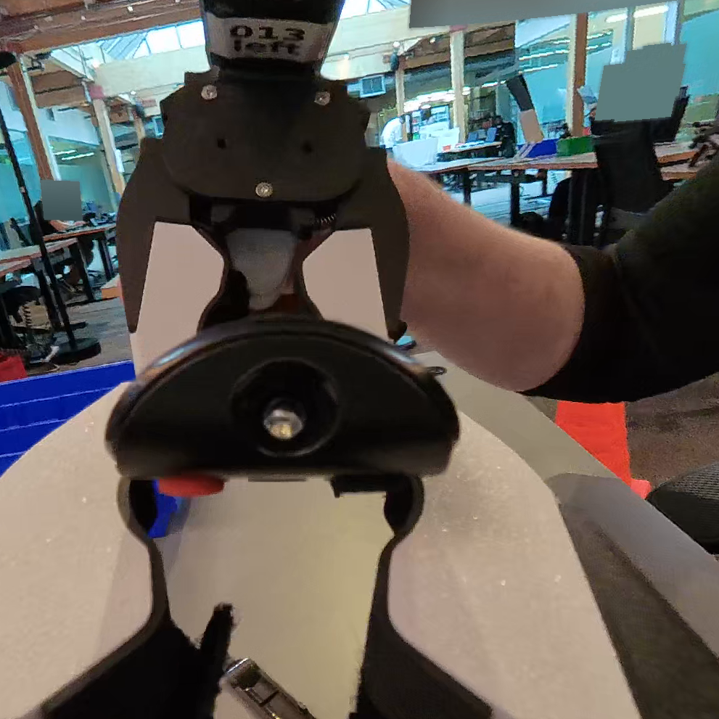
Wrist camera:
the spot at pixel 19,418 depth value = 59.5cm
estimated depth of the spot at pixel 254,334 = 7.4cm
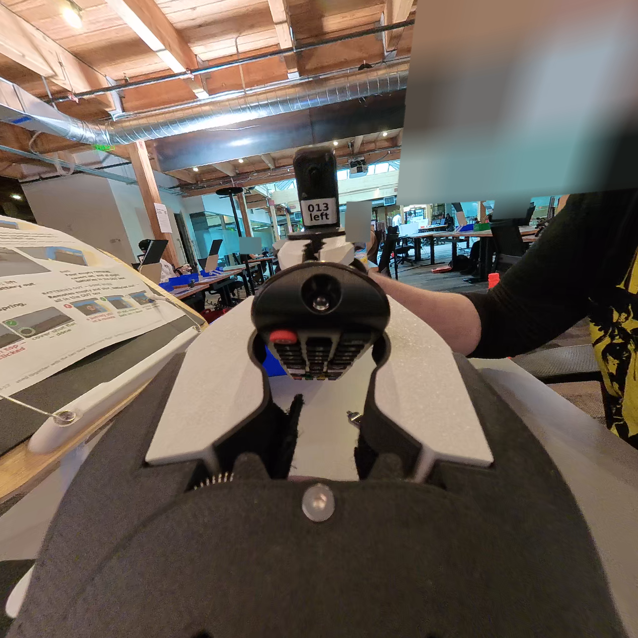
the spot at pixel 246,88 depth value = 358.7cm
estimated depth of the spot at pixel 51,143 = 394.7cm
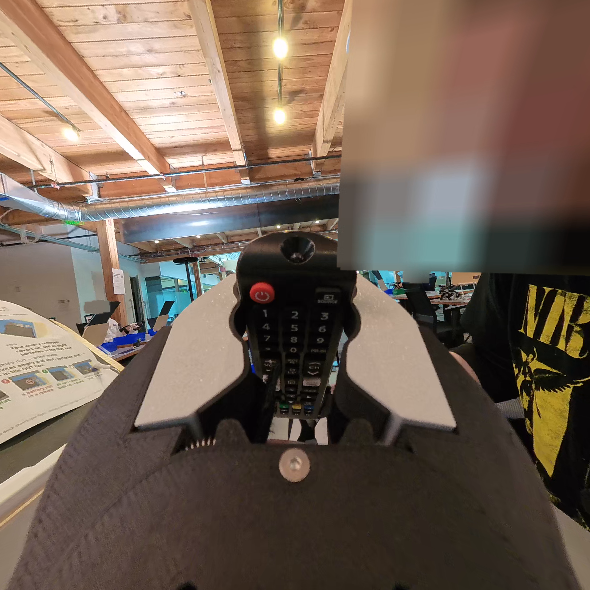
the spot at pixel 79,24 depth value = 199.4cm
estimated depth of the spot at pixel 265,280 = 9.5cm
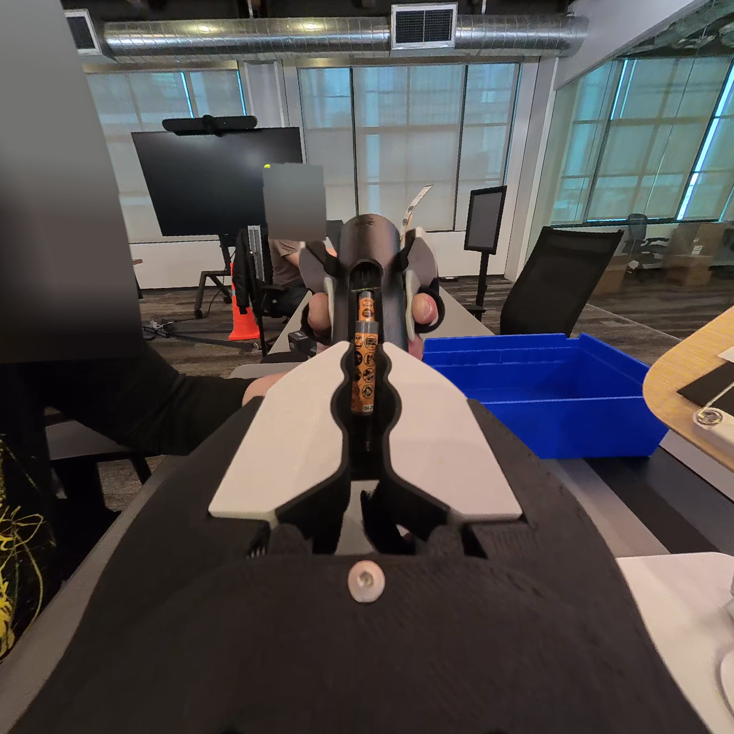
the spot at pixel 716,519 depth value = 32.5cm
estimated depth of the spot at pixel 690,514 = 33.1cm
